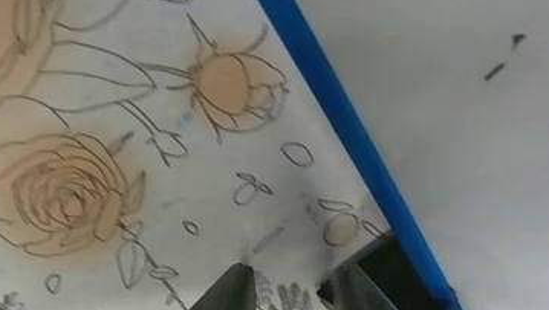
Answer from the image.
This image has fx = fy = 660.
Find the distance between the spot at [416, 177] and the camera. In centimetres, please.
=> 16 centimetres
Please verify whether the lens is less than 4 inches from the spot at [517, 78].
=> nope
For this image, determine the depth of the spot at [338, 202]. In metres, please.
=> 0.15 metres
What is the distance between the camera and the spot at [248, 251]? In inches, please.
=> 6 inches
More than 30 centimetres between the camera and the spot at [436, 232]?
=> nope
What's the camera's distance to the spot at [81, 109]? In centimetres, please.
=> 12 centimetres
